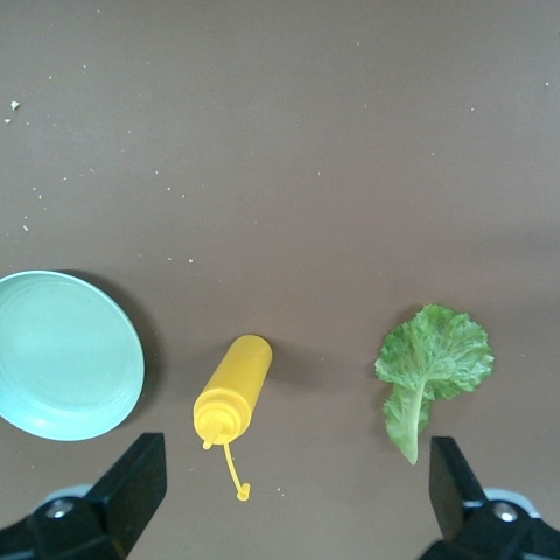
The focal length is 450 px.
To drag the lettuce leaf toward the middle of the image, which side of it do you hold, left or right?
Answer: left
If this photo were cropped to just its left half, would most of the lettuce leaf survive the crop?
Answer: no
